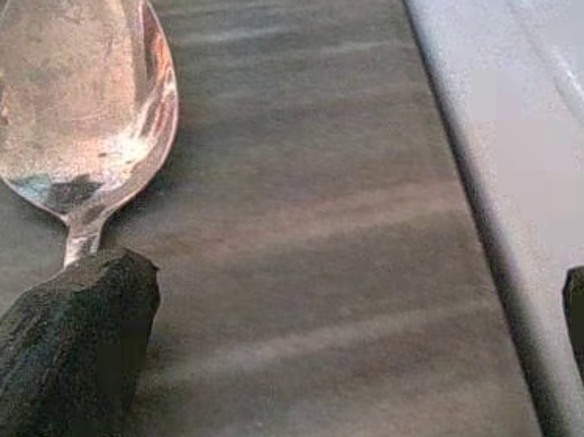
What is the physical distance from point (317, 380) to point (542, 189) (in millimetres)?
62

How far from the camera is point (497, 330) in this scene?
10.5 centimetres

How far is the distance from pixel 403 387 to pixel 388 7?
10.6 centimetres

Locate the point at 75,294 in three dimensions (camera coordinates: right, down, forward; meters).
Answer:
(-0.027, 0.009, 0.078)

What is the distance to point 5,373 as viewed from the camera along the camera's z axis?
2.50 inches

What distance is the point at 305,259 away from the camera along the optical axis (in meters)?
0.114

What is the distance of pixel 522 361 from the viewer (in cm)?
10.5

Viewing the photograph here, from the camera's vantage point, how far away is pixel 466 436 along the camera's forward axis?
93mm

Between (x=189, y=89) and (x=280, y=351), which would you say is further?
(x=189, y=89)

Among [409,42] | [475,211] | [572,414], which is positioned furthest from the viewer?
[409,42]

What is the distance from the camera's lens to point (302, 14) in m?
0.162

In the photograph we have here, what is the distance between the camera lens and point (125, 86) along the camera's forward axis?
12.9cm

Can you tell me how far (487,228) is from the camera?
0.398ft

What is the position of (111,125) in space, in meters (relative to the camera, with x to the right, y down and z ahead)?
(-0.036, -0.018, 0.125)

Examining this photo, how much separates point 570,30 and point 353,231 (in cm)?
9.1

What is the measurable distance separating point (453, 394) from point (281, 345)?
28 millimetres

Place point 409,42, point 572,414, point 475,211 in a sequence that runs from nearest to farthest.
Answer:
point 572,414 < point 475,211 < point 409,42

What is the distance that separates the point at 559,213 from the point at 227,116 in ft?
0.235

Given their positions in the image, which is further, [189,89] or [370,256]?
[189,89]

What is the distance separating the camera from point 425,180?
0.126 meters

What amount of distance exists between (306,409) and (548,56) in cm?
10.9

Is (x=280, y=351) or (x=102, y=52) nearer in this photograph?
(x=280, y=351)

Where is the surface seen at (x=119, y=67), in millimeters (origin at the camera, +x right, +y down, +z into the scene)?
(-36, -31, 131)
